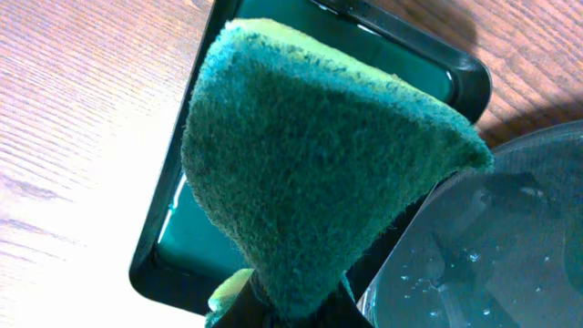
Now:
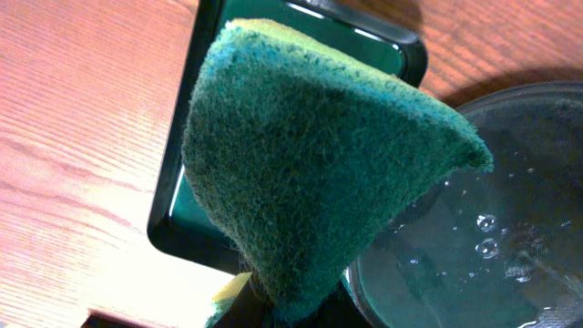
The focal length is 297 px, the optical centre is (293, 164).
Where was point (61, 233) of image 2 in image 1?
[16, 264]
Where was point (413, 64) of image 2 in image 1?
[464, 93]
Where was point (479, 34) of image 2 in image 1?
[537, 62]
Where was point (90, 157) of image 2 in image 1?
[58, 176]
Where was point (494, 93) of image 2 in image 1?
[543, 130]
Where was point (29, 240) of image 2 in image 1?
out of view
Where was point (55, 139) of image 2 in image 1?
[10, 152]
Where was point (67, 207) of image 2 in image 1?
[25, 234]
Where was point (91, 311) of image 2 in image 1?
out of view
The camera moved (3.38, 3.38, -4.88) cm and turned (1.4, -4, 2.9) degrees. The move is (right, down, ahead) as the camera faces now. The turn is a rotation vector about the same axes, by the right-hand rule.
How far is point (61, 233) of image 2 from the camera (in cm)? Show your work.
Match in image 1: (16, 264)
Lens distortion: small
Without the rotation = (16, 264) rotated by (-1.4, 4, -2.9) degrees = (55, 279)
Parallax in y = 279 - 233 = 46 px
Pixels from centre = 279 - 164 = 115 px
Depth = (focal length * move down - pixels from centre * move ahead) / parallax = (297 * 3.38 - 115 * (-4.88)) / 46 = (1003.86 - (-561.2)) / 46 = 1565.06 / 46 = 34.0 cm
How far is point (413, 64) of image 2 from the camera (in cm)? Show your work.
Match in image 1: (464, 93)
Lens distortion: small
Without the rotation = (464, 93) rotated by (-1.4, 4, -2.9) degrees = (488, 88)
Parallax in x = 488 - 413 = 75 px
Pixels from centre = 488 - 293 = 195 px
Depth = (focal length * move right - pixels from centre * move ahead) / parallax = (297 * 3.38 - 195 * (-4.88)) / 75 = (1003.86 - (-951.6)) / 75 = 1955.46 / 75 = 26.1 cm
